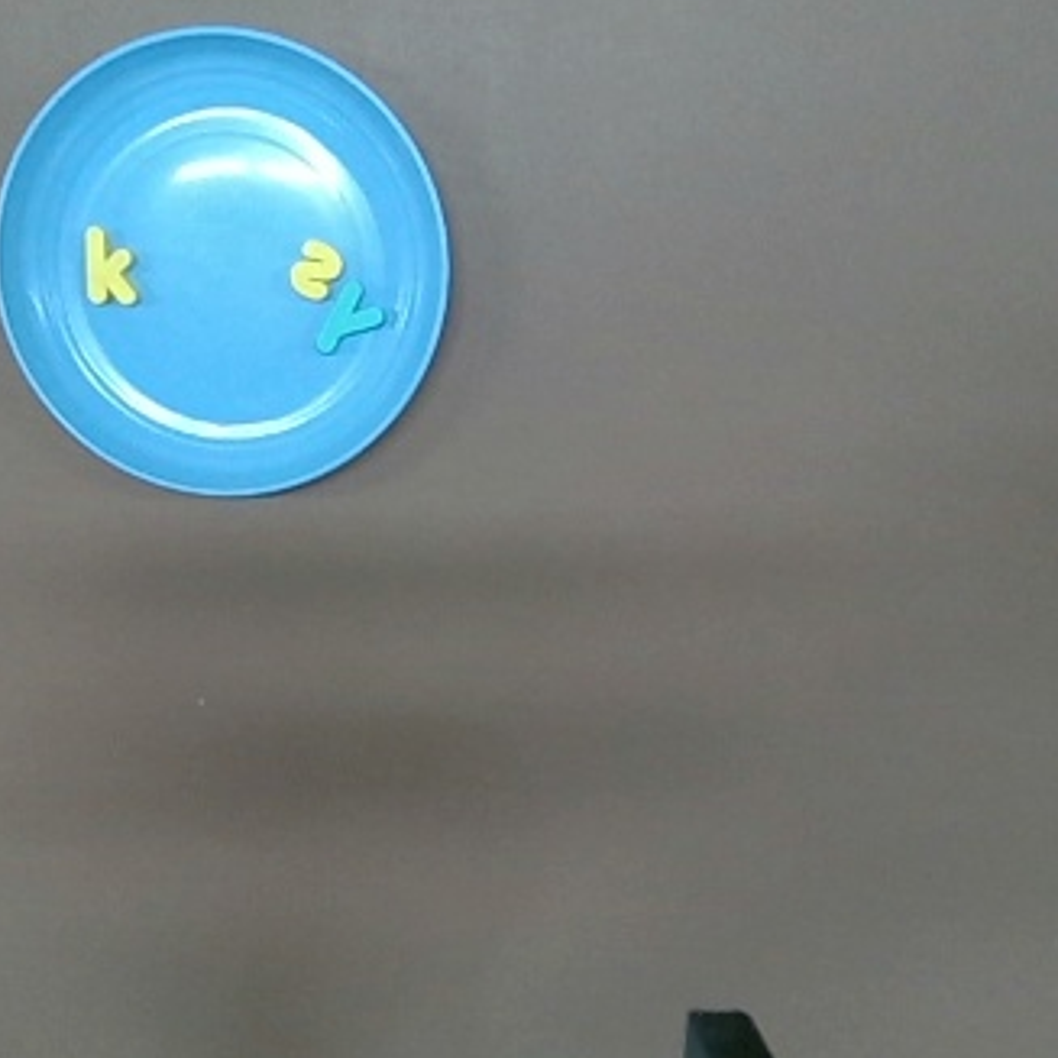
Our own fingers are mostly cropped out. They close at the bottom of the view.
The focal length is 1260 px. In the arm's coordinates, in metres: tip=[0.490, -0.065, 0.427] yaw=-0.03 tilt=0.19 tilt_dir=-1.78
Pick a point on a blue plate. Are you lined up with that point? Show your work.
Blue plate: pixel (218, 228)
Going straight down, the gripper lands at: (407, 440)
Error right in the image ≈ -0.082 m
Error up in the image ≈ 0.098 m
Image right, in the arm's axes = (cos(yaw), sin(yaw)) = (cos(-0.03), sin(-0.03)) = (1.000, -0.030)
Image up, in the arm's axes = (-sin(yaw), cos(yaw)) = (0.030, 1.000)
Move = error right × image right + error up × image up = -0.082 × (1.000, -0.030) + 0.098 × (0.030, 1.000) = (-0.079, 0.100) m
Goal = tip + move = (0.490, -0.065) + (-0.079, 0.100) = (0.411, 0.035) m
Length of the move = √((-0.079)² + 0.100²) = 0.127 m
Lined up (within 0.02 m)? 0.127 ≥ 0.02, so no
